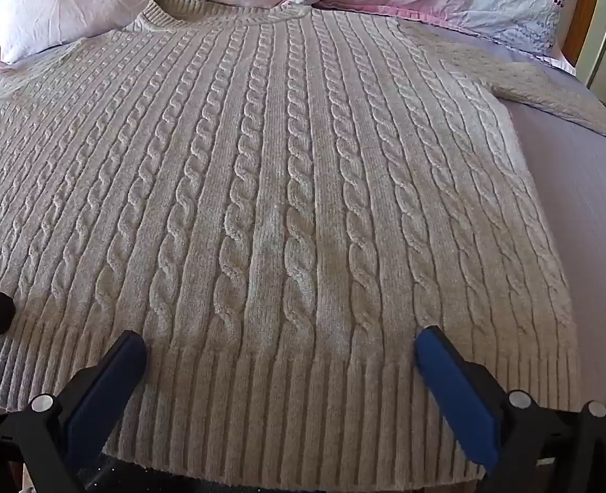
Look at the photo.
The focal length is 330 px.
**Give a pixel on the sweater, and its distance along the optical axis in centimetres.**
(261, 192), 15.1 cm

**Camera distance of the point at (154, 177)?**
I'd say 15.6 cm.

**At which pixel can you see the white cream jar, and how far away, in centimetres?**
I don't see the white cream jar anywhere in the frame.

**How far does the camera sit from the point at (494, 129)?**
Approximately 18.5 cm.

